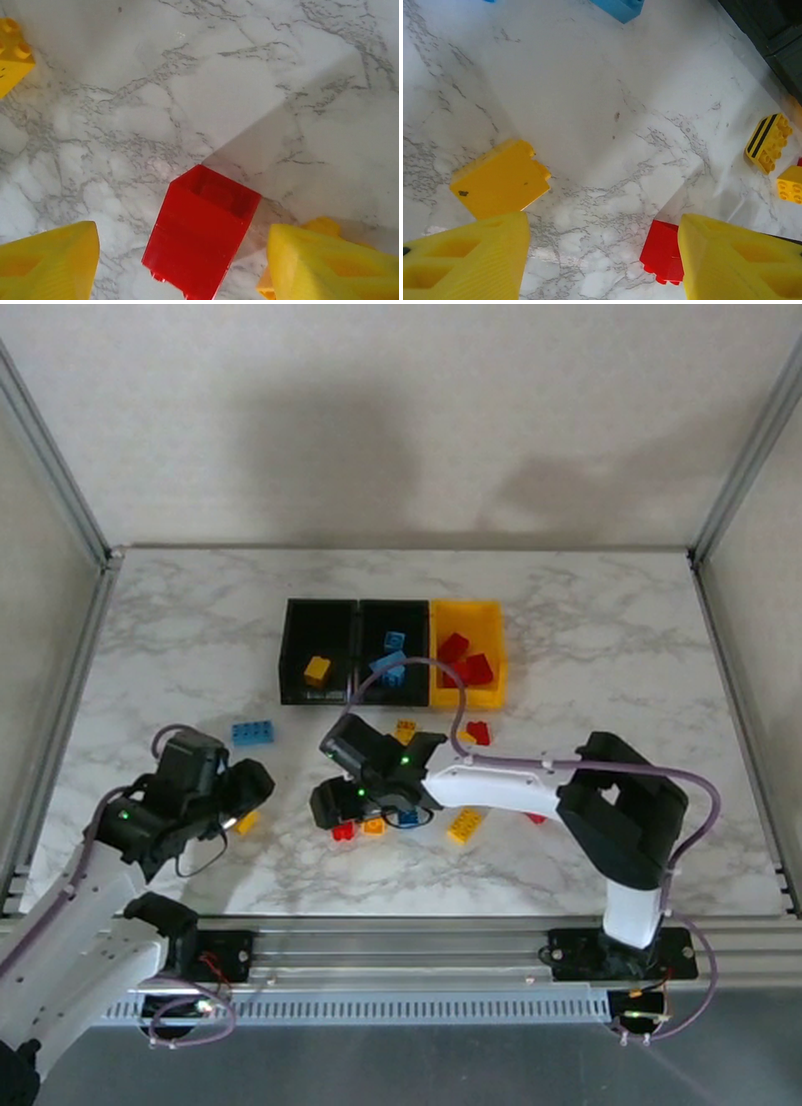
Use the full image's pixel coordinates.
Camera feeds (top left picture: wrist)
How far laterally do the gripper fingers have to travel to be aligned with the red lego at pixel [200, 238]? Right: 0.6 cm
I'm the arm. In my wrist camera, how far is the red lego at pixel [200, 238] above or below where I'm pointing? Down: 0.8 cm
